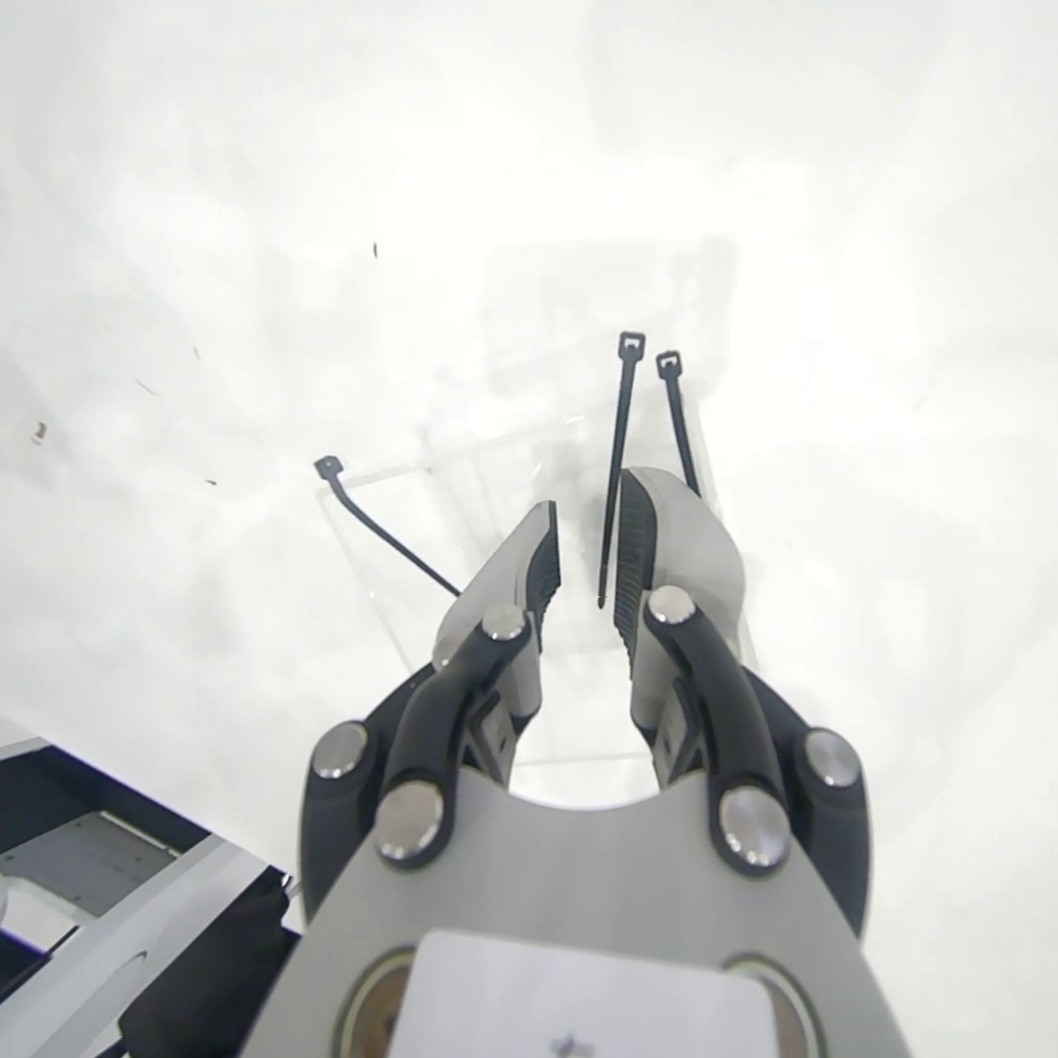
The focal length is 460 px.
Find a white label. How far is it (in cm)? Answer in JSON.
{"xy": [486, 1002], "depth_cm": 4.4}
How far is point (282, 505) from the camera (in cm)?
16.8
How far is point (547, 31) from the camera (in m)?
0.104
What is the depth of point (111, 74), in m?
0.124
